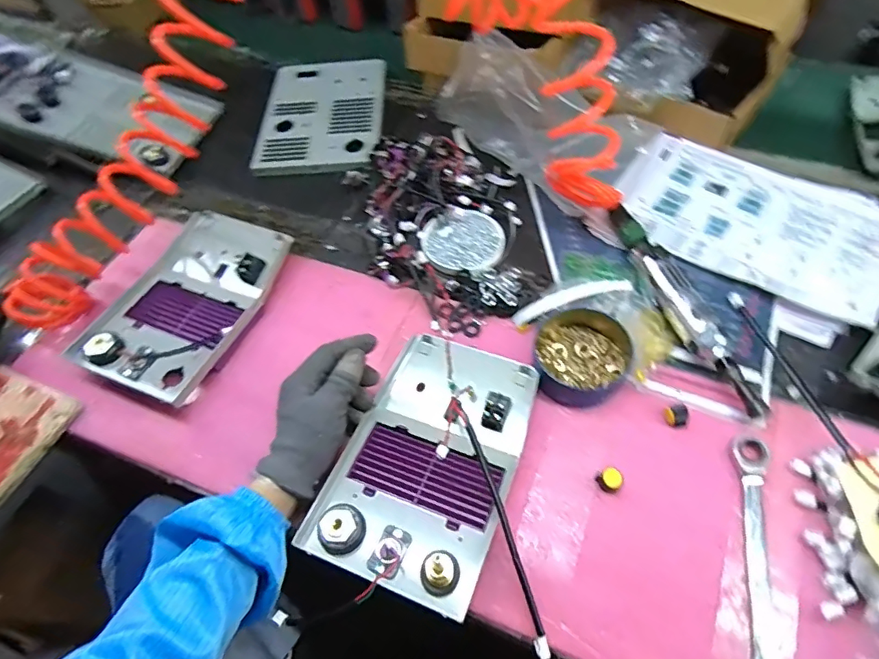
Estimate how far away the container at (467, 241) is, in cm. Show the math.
Edges: (418, 238), (506, 238)
True size across the view ≈ 10.7 cm
Size in the image = 506 - 418 = 88 px
Focal length ≈ 510 px
Distance from the camera = focal length × true size / size in the image = 510 × 10.7 / 88 = 62.0 cm
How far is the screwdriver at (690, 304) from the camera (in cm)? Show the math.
Edges: (622, 206), (750, 418)
True size across the view ≈ 26.4 cm
Size in the image = √((750 - 622)² + (418 - 206)²) = 248 px
Distance from the camera = focal length × true size / size in the image = 510 × 26.4 / 248 = 54.3 cm
